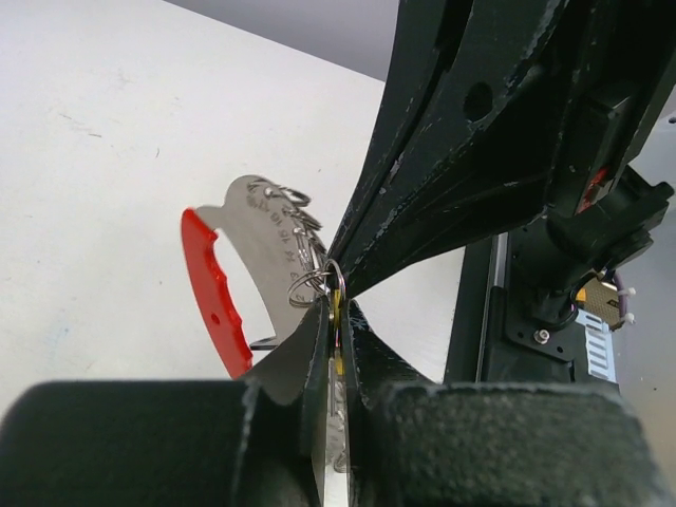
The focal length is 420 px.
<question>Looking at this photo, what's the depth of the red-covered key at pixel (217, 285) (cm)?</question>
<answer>Around 17.0 cm.</answer>
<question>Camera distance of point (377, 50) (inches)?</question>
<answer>The depth is 24.0 in.</answer>
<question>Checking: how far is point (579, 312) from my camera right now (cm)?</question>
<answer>It's about 42.9 cm away.</answer>
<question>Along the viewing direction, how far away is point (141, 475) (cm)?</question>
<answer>Somewhere near 2.9 cm.</answer>
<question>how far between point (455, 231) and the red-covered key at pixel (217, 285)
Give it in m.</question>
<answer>About 0.097 m.</answer>
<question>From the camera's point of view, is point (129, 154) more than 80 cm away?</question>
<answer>No.</answer>
